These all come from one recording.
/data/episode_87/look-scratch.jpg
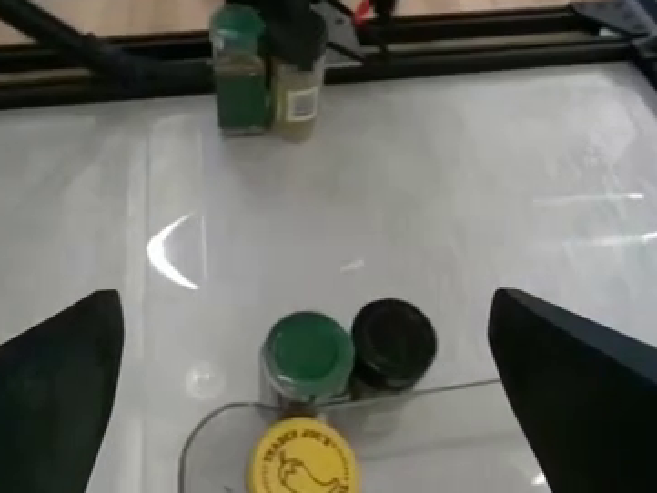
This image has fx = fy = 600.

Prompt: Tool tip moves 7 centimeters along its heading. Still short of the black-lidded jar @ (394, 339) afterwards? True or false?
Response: true

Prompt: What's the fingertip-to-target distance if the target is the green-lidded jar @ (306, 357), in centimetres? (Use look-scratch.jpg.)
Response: 18.9 centimeters

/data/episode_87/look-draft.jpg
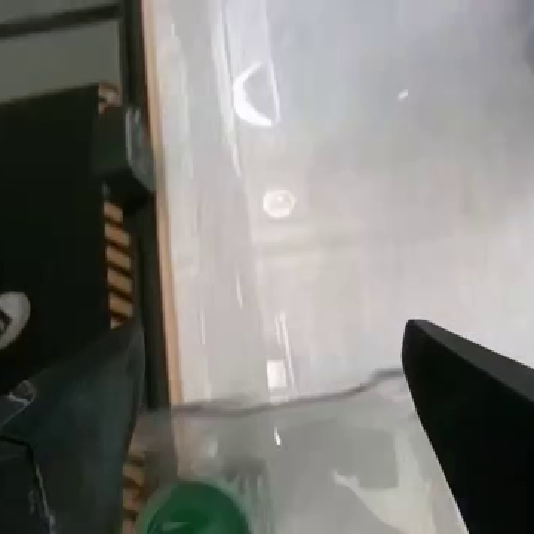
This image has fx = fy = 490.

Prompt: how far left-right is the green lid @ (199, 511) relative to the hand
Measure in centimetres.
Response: 2.5 centimeters left

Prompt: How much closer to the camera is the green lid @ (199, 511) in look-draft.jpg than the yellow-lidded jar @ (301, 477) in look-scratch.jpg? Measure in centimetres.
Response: 6.9 centimeters

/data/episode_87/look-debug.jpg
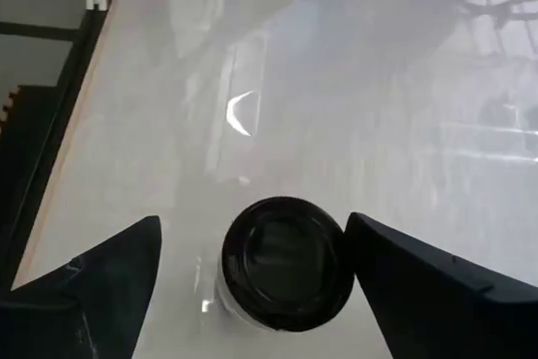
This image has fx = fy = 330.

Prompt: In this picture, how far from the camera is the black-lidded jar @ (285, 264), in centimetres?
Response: 11.2 centimeters

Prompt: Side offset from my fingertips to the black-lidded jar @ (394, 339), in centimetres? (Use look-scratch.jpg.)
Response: 5.5 centimeters right

